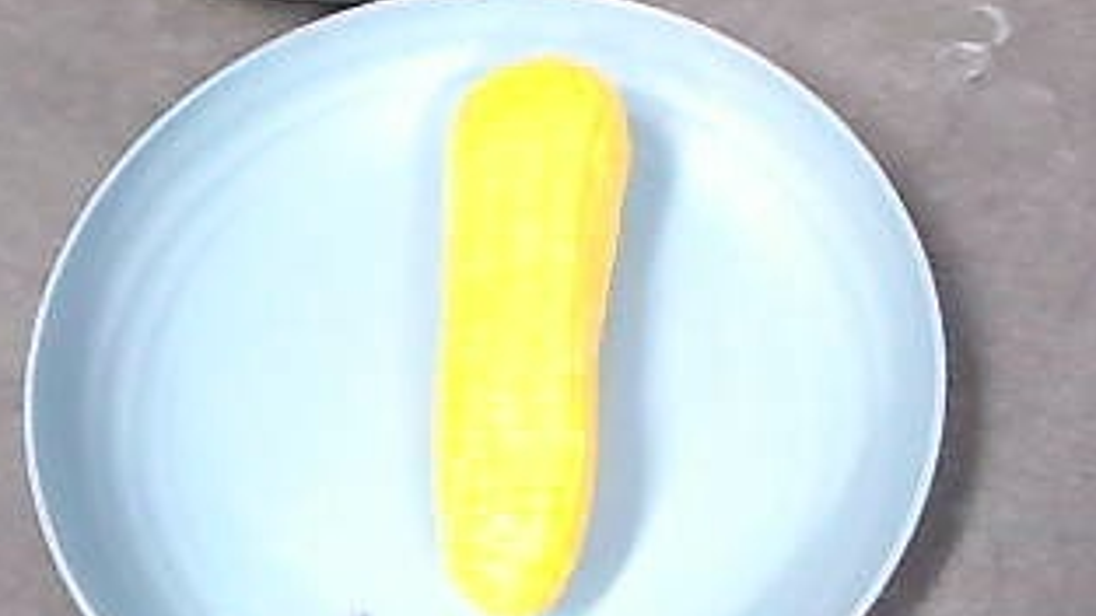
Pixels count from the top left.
Operator: Is the corn positioned on the right or on the left of the plate seen at [229, 376], as seen in the image?
Robot: right
Operator: From what you can see on screen, is the plate seen at [229, 376] up or down from the corn?
Robot: down
Operator: Is the corn too broad to fit between fingers with a 2.1 inches opening?
Robot: no
